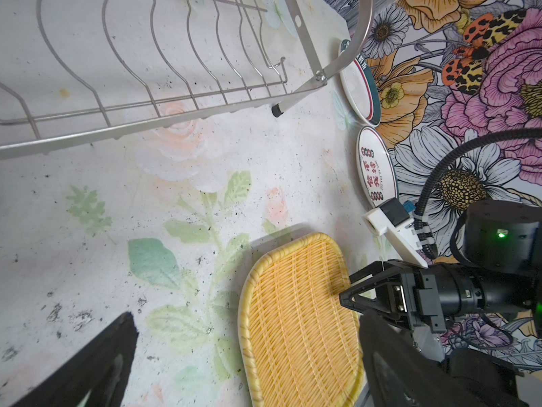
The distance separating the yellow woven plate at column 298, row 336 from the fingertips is 0.208 m.
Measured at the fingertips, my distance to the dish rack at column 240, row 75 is 0.272 m.
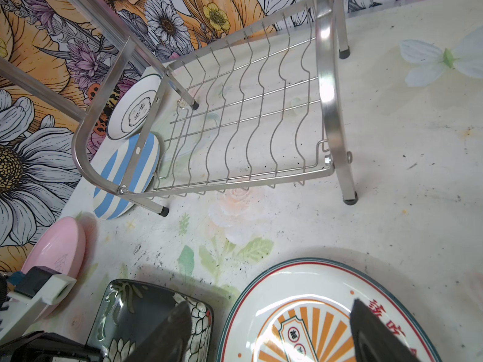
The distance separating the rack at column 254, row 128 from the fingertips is 0.296 m.
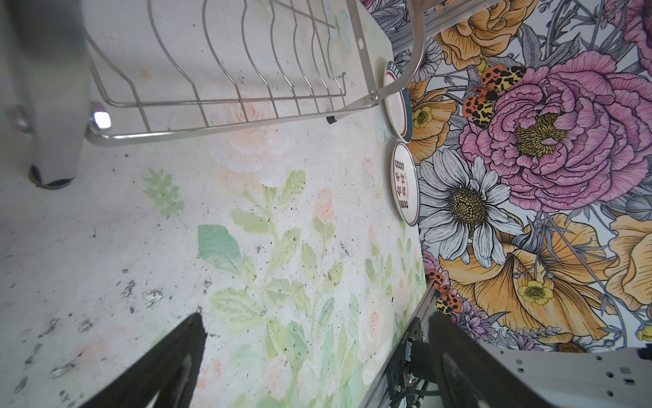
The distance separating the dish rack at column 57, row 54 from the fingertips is 0.108 m.
